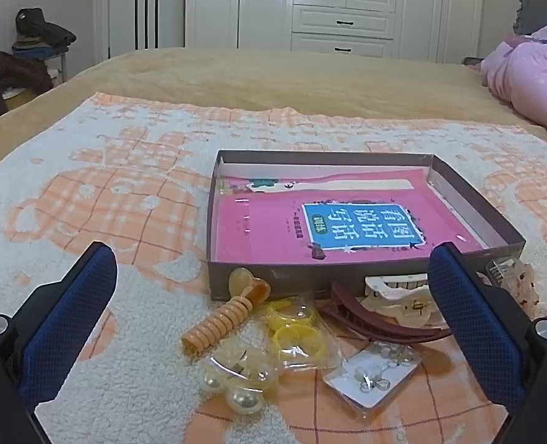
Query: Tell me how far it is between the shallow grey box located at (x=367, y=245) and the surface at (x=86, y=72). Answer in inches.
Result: about 44 in
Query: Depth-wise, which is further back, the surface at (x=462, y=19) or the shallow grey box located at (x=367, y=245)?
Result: the surface at (x=462, y=19)
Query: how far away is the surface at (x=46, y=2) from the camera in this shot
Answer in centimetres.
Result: about 202 cm
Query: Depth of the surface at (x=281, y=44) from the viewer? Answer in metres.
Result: about 2.57 m
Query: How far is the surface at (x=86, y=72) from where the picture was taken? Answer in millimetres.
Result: about 1069 mm
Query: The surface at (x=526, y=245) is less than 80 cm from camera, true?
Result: yes
